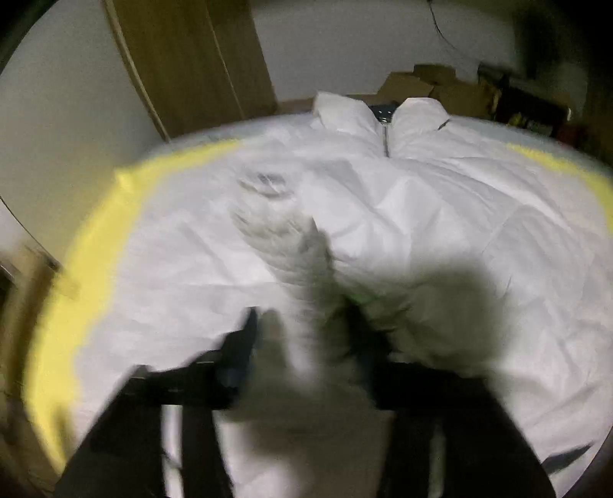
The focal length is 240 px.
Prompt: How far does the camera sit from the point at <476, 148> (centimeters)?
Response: It's about 20.7 cm away.

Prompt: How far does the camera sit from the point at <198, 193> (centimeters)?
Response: It's about 25.4 cm away.

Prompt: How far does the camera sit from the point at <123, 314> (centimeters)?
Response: It's about 17.4 cm away.

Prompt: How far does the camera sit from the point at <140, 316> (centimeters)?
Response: It's about 16.8 cm away.

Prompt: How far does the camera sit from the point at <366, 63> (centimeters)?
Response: It's about 104.0 cm away.

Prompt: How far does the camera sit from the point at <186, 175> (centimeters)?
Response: It's about 29.1 cm away.

